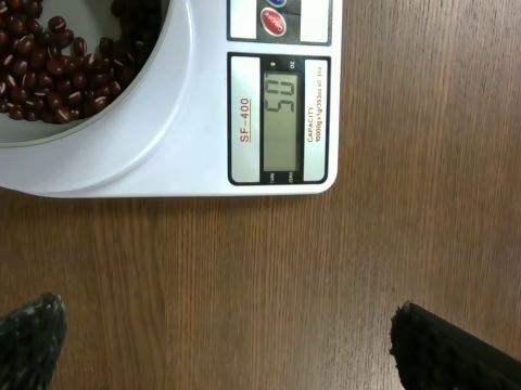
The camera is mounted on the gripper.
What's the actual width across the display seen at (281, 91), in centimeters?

1.9 centimeters

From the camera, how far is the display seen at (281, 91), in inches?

7.4 inches

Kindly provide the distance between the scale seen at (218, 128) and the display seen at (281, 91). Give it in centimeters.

3.9 centimeters

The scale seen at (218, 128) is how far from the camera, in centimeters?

18.3 centimeters

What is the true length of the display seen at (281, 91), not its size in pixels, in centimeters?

5.2 centimeters

